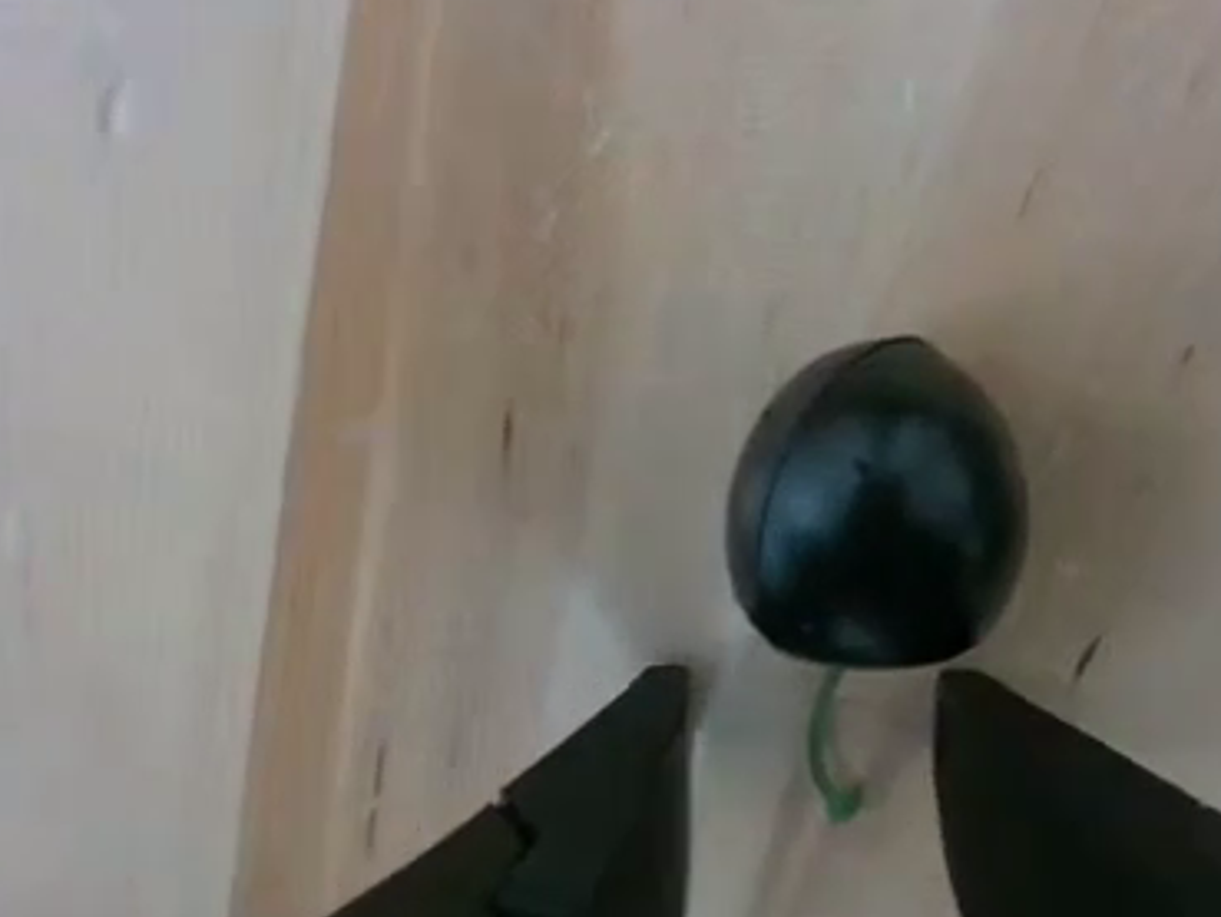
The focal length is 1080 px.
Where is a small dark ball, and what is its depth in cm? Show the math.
Pixel: (875, 531)
Endpoints: (875, 342), (875, 667)
Size in pixels = 667 - 342 = 325 px
Real size ≈ 2.7 cm
Depth = focal length * real size / size in pixels = 1080 * 2.7 / 325 = 9.0 cm
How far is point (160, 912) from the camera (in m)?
0.14
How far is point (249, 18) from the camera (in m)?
0.09
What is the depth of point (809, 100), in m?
0.09
